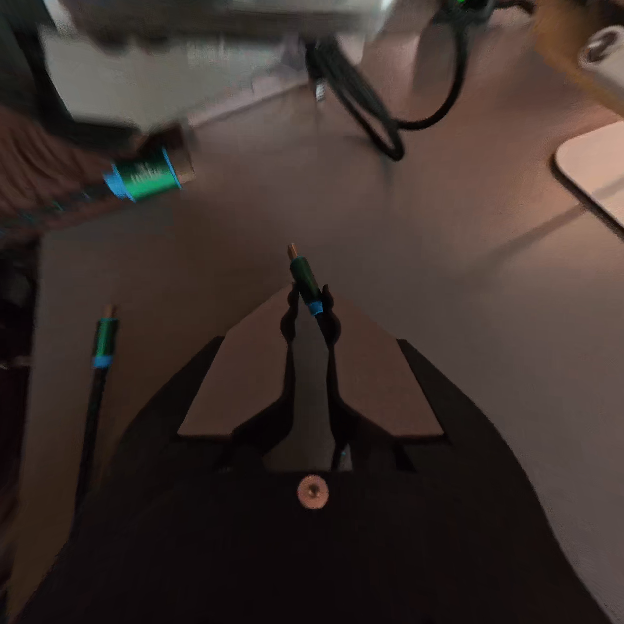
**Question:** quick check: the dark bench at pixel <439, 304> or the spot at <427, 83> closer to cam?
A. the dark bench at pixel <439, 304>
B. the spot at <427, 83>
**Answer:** A

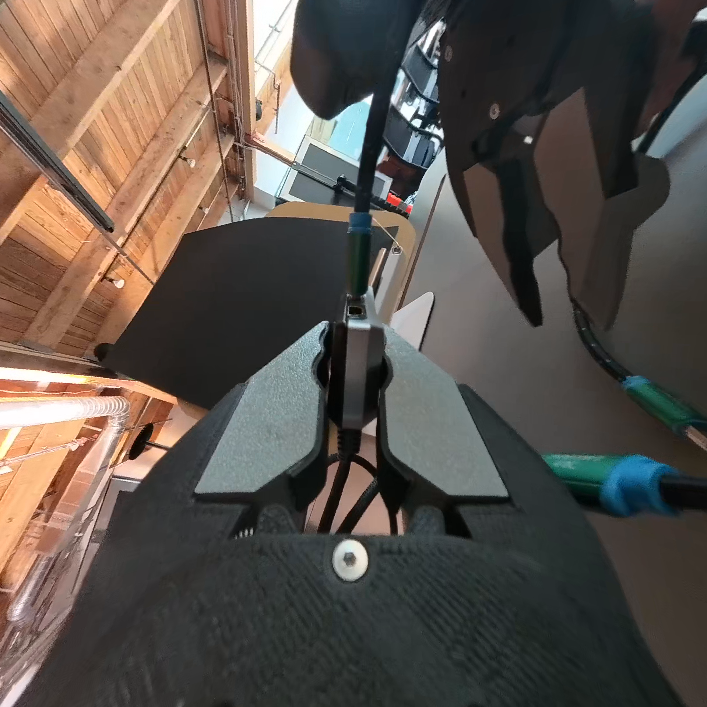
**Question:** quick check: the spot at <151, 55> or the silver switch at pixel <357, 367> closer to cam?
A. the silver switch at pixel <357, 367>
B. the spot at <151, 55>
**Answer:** A

